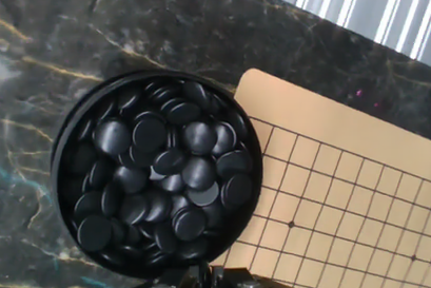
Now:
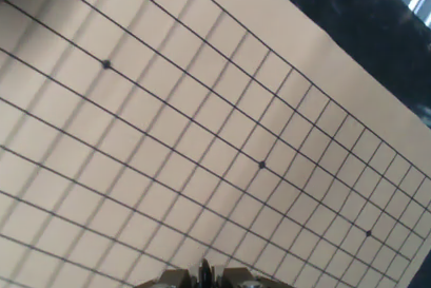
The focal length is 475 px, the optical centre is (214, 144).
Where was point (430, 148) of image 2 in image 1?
out of view
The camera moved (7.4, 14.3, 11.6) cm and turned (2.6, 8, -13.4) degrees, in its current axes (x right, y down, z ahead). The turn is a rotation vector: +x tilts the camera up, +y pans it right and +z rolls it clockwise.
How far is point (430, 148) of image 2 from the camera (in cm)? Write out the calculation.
Same point in image 1: out of view, so can't triangulate
Depth ≈ 42.2 cm
